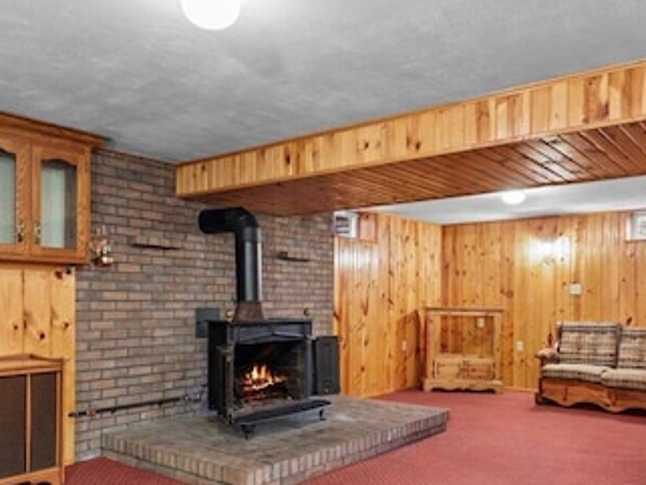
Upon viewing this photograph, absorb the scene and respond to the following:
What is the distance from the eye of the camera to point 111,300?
4434mm

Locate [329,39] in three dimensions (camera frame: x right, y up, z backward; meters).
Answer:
(0.02, 0.84, -2.59)

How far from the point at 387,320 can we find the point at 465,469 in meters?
3.44

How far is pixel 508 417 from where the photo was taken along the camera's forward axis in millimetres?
6003

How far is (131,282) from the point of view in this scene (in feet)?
15.0

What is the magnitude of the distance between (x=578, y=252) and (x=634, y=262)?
0.64 m

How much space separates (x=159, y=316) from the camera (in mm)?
4750

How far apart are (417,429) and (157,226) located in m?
2.65

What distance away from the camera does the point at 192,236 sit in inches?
198

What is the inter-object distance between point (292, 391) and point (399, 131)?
2356mm

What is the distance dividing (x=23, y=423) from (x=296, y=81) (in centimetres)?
247

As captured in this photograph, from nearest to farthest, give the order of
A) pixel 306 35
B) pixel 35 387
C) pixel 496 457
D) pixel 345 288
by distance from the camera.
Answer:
pixel 306 35
pixel 35 387
pixel 496 457
pixel 345 288

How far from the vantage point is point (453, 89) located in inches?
125

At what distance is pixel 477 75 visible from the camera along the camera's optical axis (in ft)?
9.78

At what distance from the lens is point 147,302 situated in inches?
184

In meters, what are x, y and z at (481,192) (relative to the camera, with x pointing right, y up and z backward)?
(1.19, 0.37, -4.65)

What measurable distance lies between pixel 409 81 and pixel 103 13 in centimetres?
145

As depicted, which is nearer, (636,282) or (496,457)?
(496,457)

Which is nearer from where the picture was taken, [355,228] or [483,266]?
[355,228]

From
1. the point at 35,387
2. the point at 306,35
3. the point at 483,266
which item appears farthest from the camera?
the point at 483,266

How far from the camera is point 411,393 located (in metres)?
7.37

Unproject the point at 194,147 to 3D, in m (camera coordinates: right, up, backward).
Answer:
(-0.92, 0.66, -4.35)

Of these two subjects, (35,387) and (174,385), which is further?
(174,385)
